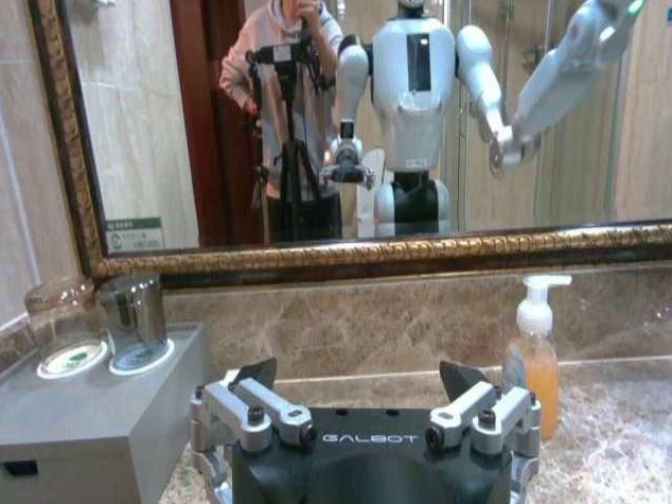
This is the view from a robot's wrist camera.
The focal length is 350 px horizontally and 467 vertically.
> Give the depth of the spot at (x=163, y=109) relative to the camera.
99.6 centimeters
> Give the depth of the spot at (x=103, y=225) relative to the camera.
56.0 centimeters
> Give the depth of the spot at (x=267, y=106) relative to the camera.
143.6 centimeters
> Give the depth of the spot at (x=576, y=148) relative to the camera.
223.3 centimeters
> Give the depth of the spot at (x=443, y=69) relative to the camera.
77.4 centimeters
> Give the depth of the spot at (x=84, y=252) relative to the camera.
56.2 centimeters
